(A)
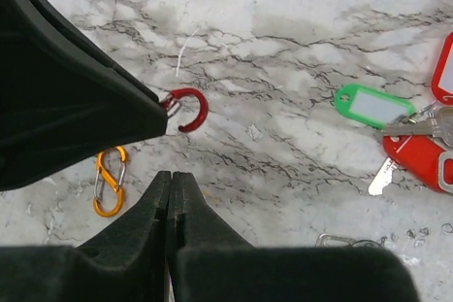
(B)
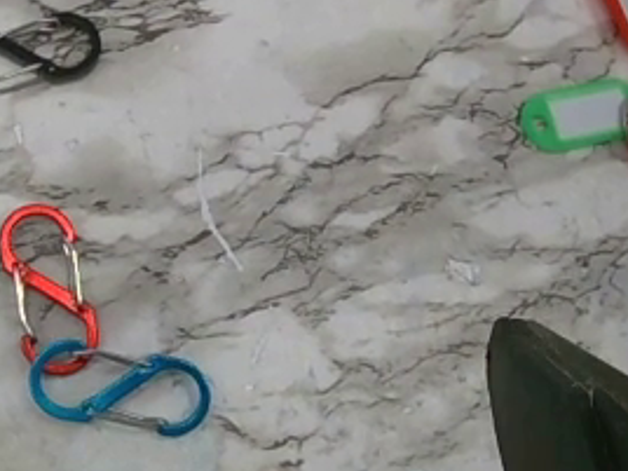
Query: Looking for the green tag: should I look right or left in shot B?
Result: right
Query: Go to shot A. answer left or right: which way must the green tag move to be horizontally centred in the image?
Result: left
